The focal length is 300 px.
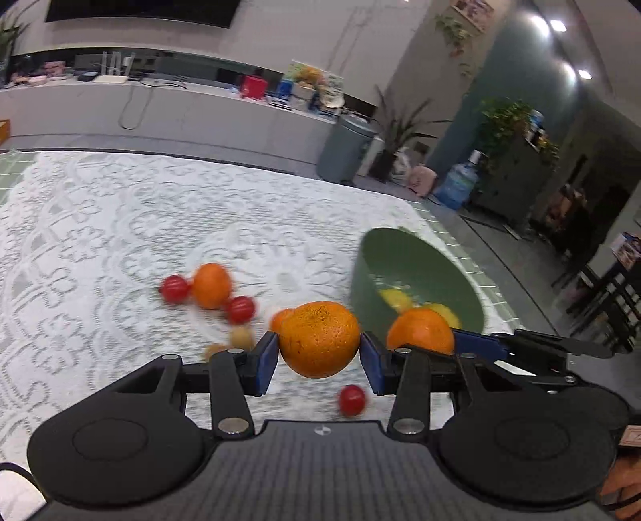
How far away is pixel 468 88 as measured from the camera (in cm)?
204.1

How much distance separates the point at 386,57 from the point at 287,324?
2244 mm

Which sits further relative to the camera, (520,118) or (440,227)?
(520,118)

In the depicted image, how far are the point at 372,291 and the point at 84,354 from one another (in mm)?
296

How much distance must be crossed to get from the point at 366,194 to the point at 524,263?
2523 mm

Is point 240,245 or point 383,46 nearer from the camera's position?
point 240,245

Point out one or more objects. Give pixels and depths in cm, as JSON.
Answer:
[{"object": "red tomato", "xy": [351, 398], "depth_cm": 26.5}, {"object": "green bowl", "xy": [420, 269], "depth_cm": 45.2}]

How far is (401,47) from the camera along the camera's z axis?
5.517 ft

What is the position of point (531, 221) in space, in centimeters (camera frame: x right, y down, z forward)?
(317.8, -70.3, 367.8)

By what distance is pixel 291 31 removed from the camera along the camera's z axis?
1.426 meters

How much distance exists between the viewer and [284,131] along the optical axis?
1683 mm

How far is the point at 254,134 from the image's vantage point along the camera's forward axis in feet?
5.333

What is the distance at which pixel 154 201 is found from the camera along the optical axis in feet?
1.285

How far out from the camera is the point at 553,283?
8.122 feet

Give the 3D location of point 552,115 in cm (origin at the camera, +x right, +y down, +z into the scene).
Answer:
(279.2, -184.4, 245.1)

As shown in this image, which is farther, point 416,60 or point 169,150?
point 416,60

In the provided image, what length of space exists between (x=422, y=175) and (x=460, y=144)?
2.200 feet

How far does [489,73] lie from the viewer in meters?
1.949
